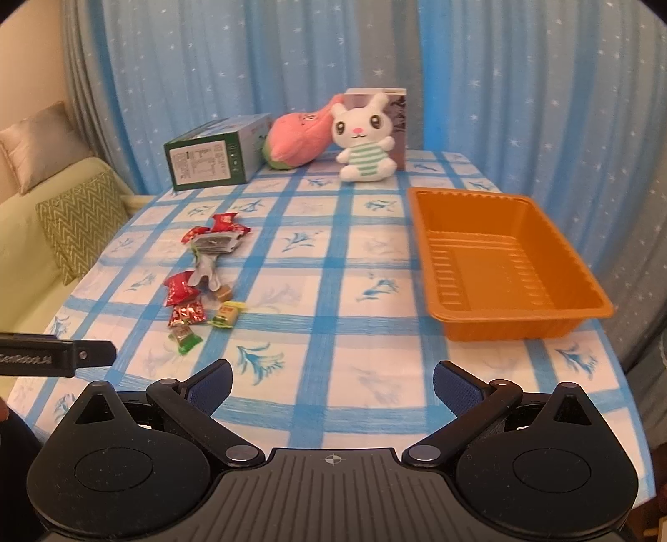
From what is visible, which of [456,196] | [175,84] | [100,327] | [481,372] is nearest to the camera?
[481,372]

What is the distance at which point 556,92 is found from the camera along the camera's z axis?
533 mm

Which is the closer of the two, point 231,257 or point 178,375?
point 178,375

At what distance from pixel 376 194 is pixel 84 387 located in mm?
581

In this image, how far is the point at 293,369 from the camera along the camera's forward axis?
0.304 meters

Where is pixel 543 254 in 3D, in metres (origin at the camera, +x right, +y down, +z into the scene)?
(0.301, -0.050, 0.371)

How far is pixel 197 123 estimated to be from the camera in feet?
3.330

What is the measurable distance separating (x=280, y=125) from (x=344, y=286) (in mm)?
502

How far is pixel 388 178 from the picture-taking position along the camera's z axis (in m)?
0.640

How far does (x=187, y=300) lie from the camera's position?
36.8cm

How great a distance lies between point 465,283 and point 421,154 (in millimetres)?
548

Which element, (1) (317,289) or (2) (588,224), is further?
(2) (588,224)

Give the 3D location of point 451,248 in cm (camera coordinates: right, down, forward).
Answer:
(17.6, -6.0, 43.8)

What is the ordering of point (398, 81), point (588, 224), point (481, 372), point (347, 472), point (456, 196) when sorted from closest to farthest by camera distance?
point (347, 472)
point (481, 372)
point (456, 196)
point (398, 81)
point (588, 224)

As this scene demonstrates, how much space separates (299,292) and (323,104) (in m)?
0.753

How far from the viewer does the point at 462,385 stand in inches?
4.01

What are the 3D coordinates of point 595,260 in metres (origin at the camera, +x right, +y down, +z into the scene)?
(0.942, -0.101, 0.820)

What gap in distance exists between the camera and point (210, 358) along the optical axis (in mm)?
318

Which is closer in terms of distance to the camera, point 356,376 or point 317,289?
point 356,376

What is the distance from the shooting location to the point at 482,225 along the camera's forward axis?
45.5cm

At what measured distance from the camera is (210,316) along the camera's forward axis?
366mm

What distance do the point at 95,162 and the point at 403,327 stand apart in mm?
1603

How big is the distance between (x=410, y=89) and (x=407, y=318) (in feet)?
2.292
